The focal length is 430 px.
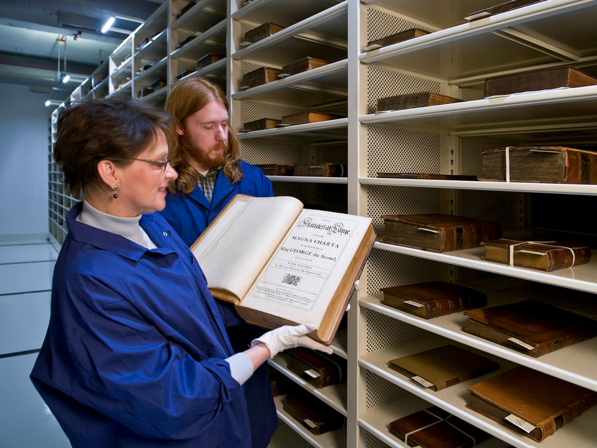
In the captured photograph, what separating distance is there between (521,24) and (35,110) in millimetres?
11259

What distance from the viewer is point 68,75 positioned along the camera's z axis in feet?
24.7

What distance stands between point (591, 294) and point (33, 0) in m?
5.50

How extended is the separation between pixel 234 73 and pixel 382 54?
1.22 meters

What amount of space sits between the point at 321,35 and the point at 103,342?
180cm

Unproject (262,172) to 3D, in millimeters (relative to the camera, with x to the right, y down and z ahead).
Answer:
(-168, -242, 2042)

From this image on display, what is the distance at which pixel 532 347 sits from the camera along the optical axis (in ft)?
3.99

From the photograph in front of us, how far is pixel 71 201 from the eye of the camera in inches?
297

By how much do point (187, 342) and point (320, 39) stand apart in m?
1.68

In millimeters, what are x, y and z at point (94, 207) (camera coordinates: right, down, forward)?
(-470, -38, 1003)

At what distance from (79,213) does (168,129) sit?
30 cm

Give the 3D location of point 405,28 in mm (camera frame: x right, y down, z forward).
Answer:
(445, -813, 1797)

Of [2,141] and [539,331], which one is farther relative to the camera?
[2,141]

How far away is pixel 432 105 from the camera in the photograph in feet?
4.67

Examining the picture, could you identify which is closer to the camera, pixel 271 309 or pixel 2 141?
pixel 271 309

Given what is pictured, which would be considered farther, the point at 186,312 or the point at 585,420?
the point at 585,420

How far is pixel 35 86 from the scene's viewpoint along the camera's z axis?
872cm

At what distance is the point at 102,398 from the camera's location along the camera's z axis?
92 centimetres

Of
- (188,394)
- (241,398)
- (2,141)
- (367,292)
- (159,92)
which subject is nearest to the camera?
(188,394)

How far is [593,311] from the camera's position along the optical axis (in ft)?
5.20

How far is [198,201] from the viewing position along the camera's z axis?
1.72 m

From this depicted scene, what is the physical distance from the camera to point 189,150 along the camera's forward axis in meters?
1.77

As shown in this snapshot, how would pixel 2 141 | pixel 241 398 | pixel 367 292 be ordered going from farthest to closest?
1. pixel 2 141
2. pixel 367 292
3. pixel 241 398
